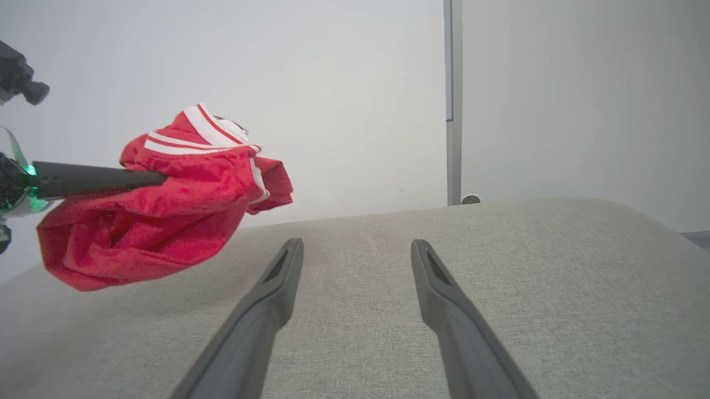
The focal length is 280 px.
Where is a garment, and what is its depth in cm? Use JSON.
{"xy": [160, 222], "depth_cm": 21.5}
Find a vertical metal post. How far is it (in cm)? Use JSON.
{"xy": [454, 111], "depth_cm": 55.6}
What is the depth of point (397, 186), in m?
0.617
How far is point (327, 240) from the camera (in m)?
0.373
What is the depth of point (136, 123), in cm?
58.7
